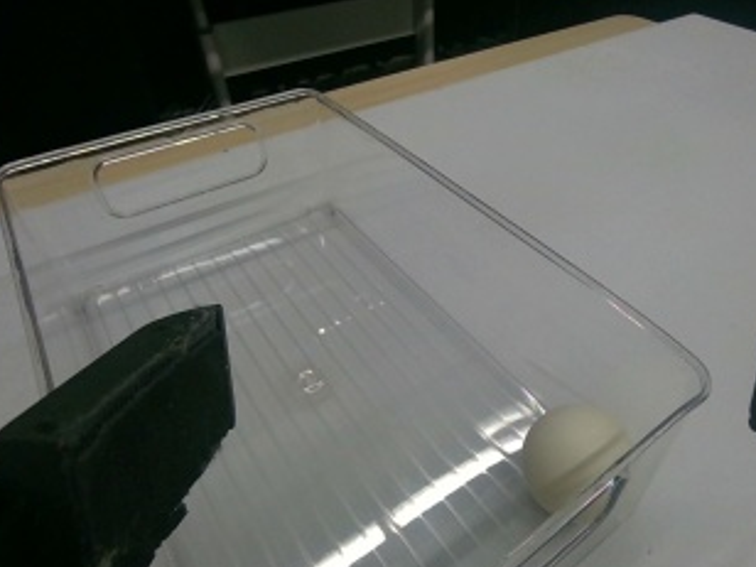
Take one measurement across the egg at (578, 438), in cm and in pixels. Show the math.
Physical size ~ 3.6 cm
Endpoints: (527, 482), (608, 413)
Apparent size = sqrt((608 - 527)**2 + (482 - 413)**2) = 106 px
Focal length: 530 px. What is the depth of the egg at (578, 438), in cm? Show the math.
Depth = focal length * physical size / apparent size = 530 * 3.6 / 106 = 18.0 cm
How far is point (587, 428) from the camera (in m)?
0.180
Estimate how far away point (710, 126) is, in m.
0.435
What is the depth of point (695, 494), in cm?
20.6
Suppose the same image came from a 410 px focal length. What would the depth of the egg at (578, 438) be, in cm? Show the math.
Depth = focal length * physical size / apparent size = 410 * 3.6 / 106 = 13.9 cm
